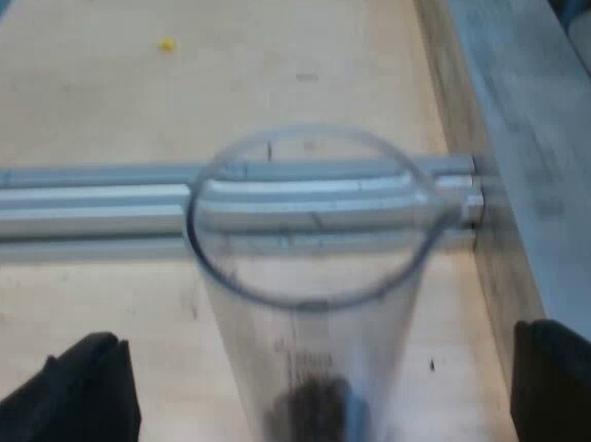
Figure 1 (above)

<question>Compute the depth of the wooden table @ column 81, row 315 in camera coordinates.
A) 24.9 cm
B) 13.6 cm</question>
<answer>A</answer>
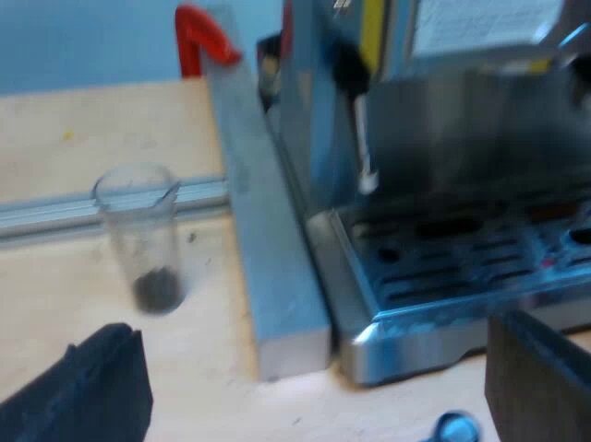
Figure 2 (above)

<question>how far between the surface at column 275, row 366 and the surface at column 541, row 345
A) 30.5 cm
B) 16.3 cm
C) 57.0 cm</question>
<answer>A</answer>
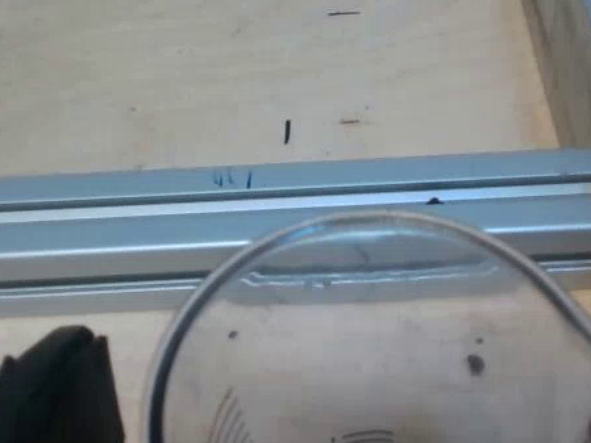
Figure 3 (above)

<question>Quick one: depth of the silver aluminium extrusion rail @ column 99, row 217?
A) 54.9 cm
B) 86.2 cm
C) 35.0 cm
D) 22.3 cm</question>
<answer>D</answer>
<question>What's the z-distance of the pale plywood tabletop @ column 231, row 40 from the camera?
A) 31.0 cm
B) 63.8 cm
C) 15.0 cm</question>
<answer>A</answer>
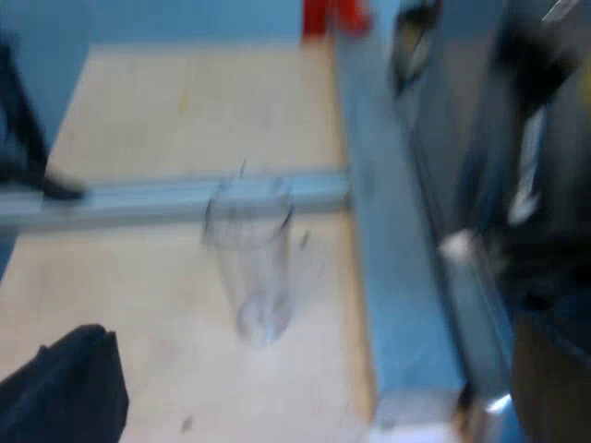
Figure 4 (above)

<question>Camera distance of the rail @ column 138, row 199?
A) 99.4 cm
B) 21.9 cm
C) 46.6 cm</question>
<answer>C</answer>
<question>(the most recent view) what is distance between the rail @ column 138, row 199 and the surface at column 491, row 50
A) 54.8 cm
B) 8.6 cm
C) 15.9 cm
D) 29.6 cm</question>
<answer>D</answer>
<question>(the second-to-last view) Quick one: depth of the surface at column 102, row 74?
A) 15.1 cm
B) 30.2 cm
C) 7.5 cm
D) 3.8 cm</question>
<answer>B</answer>
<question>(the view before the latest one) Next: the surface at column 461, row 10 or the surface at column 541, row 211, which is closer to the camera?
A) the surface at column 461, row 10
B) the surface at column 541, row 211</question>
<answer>B</answer>
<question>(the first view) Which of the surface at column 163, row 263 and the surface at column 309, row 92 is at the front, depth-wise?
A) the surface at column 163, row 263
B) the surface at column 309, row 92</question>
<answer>A</answer>
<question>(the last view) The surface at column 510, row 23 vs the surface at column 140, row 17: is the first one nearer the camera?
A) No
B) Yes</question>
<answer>B</answer>
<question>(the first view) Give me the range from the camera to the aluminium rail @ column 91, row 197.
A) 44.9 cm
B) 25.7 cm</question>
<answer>B</answer>
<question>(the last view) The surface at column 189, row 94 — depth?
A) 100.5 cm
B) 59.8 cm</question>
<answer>B</answer>
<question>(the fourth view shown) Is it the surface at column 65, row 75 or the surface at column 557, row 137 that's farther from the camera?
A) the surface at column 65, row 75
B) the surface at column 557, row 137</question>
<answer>A</answer>
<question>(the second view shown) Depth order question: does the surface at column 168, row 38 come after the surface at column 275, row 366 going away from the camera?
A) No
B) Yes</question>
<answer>B</answer>
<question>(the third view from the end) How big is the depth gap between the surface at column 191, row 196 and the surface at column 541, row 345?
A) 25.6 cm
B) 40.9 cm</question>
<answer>B</answer>
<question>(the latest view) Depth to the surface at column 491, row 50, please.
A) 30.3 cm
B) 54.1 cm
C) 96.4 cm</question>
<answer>A</answer>
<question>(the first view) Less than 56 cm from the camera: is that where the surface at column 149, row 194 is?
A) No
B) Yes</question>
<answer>B</answer>
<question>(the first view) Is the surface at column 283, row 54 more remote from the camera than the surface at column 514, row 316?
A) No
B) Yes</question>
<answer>B</answer>
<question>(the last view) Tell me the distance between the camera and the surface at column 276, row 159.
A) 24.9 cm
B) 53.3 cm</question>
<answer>B</answer>
